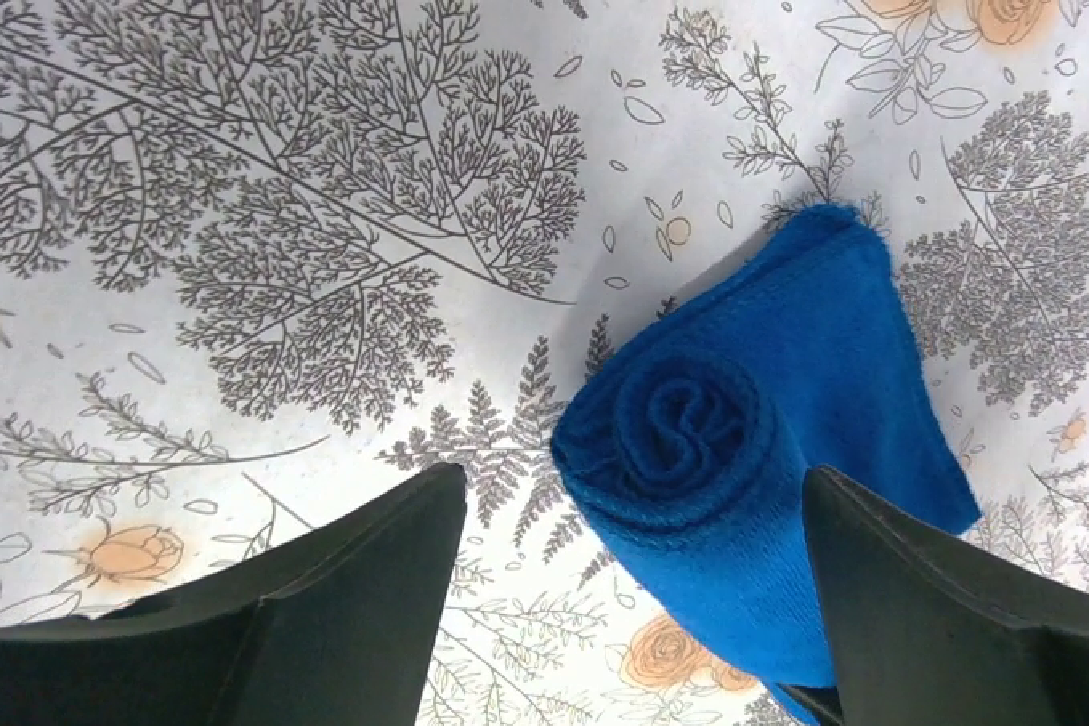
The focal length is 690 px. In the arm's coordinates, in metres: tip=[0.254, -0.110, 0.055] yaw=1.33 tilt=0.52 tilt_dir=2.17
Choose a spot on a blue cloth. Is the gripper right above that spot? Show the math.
Blue cloth: at (799, 324)
Spot straight below the gripper: (588, 410)
Error right in the picture ≈ 0.066 m
Error up in the picture ≈ 0.011 m
Picture right, in the arm's axes = (cos(yaw), sin(yaw)) = (cos(1.33), sin(1.33)) = (0.238, 0.971)
Picture up, in the arm's axes = (-sin(yaw), cos(yaw)) = (-0.971, 0.238)
Move = error right × picture right + error up × picture up = 0.066 × (0.238, 0.971) + 0.011 × (-0.971, 0.238) = (0.005, 0.067) m
New position = tip + move = (0.254, -0.110) + (0.005, 0.067) = (0.259, -0.043) m
Distance to move = √(0.005² + 0.067²) = 0.067 m
Lined up (within 0.02 m)? 0.067 ≥ 0.02, so no
